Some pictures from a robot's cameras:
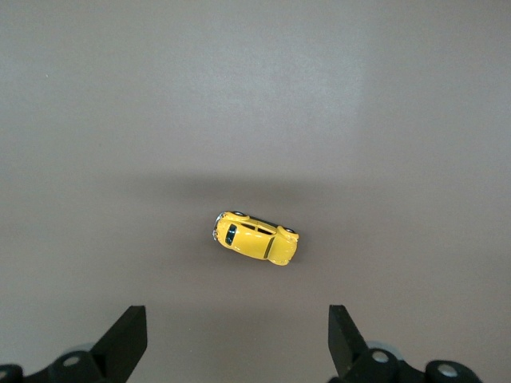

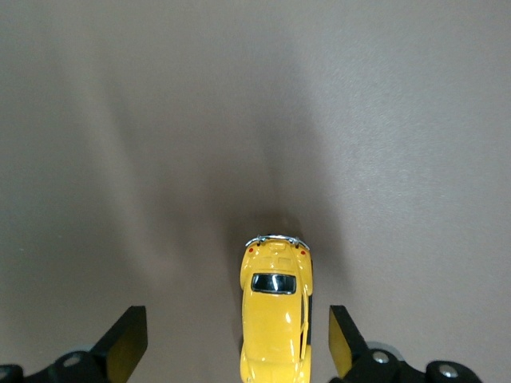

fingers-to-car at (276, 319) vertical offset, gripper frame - 11 millimetres down
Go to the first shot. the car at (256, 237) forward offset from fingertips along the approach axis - 210 millimetres
